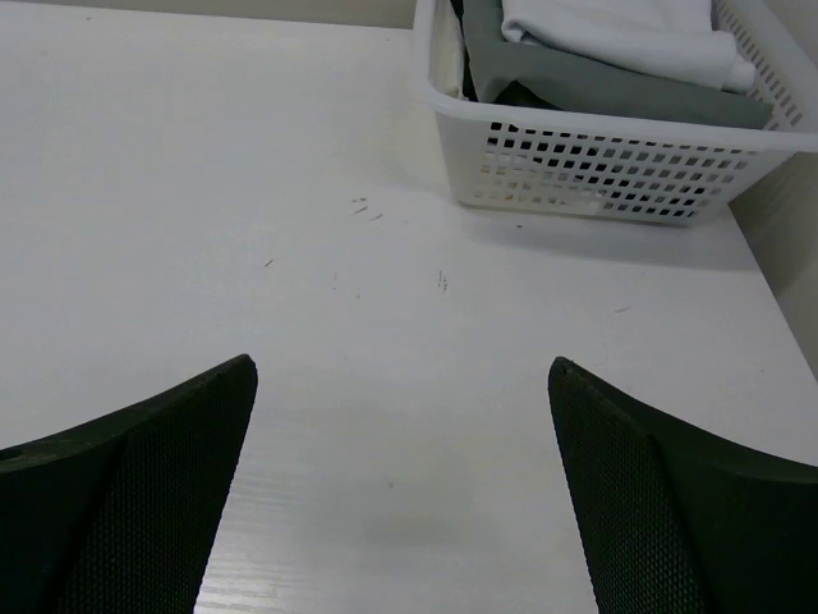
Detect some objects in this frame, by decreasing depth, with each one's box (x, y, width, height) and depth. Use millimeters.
folded white cloth: [436, 0, 28, 98]; 354 mm
white plastic basket: [414, 0, 404, 225]; 318 mm
folded white cloth: [502, 0, 253, 93]; 312 mm
folded dark gray cloth: [461, 0, 311, 129]; 298 mm

